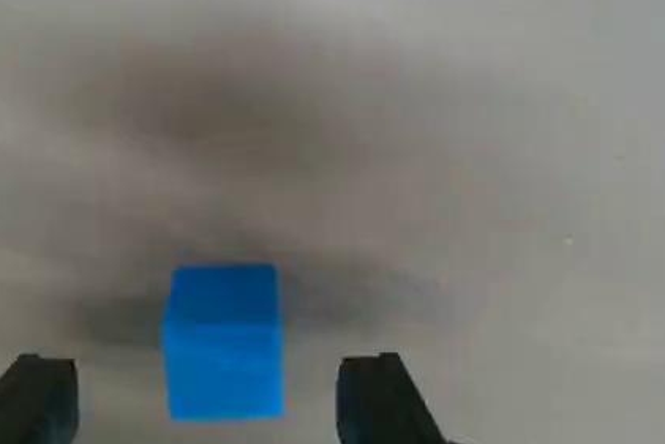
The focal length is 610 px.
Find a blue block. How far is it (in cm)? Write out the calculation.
Position in the image: (226, 342)
Edges: (219, 266), (224, 421)
Size in pixels = √((224 - 219)² + (421 - 266)²) = 155 px
Real size ≈ 4.8 cm
Depth = focal length × real size / size in pixels = 610 × 4.8 / 155 = 18.9 cm
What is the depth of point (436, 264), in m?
0.206
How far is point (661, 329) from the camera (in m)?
0.216
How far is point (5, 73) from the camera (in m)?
0.183
